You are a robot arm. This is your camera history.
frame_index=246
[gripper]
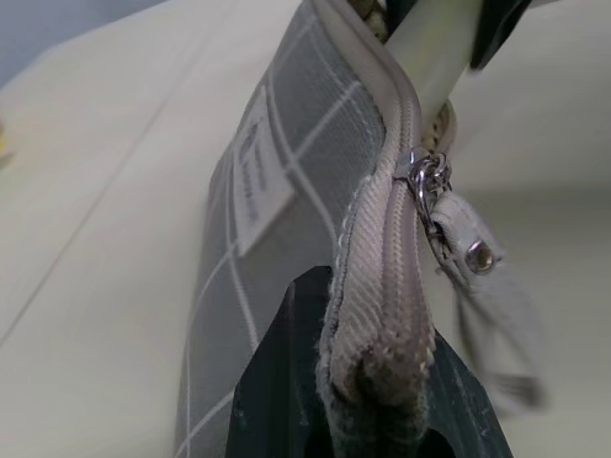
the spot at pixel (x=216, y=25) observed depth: 50 cm.
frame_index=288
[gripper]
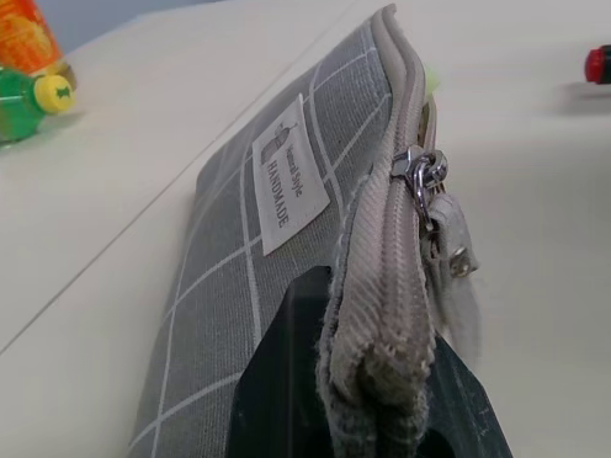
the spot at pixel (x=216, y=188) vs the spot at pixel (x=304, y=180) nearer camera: The spot at pixel (x=304, y=180).
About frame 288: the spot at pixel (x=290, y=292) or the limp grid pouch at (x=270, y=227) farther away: The limp grid pouch at (x=270, y=227).
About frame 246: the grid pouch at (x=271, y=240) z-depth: 13 cm.
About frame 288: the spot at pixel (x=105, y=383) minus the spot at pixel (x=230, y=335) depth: 4 cm.
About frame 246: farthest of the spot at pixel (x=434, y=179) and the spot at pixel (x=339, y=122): The spot at pixel (x=339, y=122).
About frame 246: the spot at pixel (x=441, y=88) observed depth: 12 cm.
